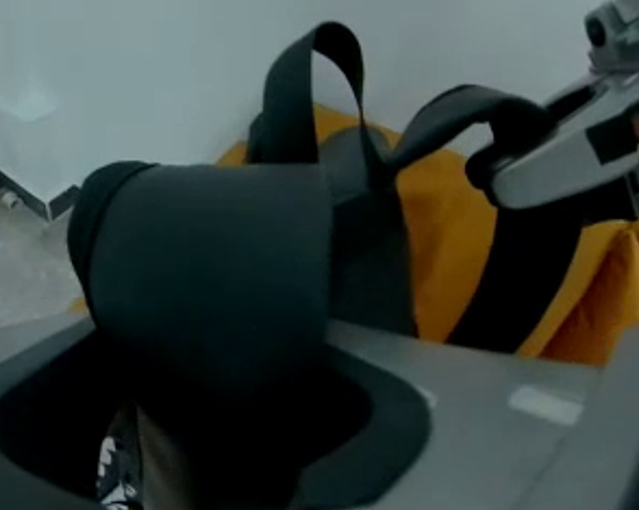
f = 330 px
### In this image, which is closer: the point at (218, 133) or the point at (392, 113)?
The point at (392, 113).

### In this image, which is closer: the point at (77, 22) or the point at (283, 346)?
The point at (283, 346).

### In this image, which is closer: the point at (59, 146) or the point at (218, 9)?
The point at (218, 9).

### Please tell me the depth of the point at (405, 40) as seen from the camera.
About 45.5 cm.

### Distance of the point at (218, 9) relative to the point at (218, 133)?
About 25.7 cm.

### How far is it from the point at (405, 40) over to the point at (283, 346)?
About 52.9 cm.

